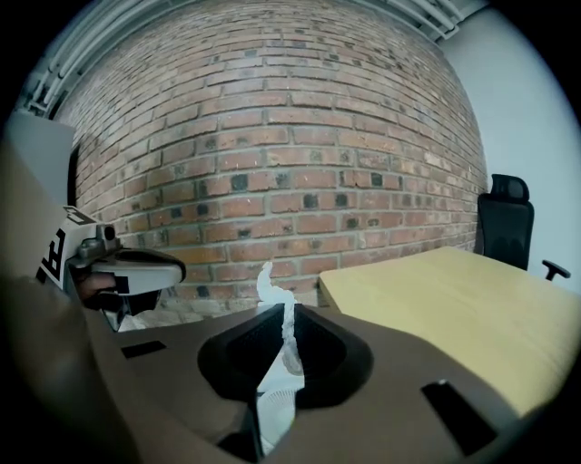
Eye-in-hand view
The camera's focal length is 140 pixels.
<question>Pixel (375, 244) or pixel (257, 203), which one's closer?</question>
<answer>Pixel (257, 203).</answer>
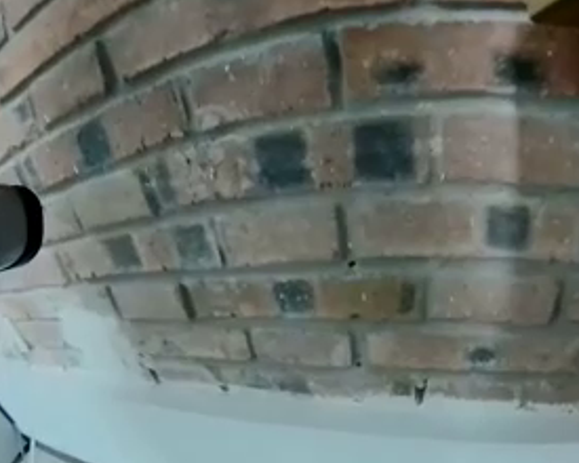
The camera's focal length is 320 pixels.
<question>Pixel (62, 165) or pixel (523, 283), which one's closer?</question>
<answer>Pixel (523, 283).</answer>
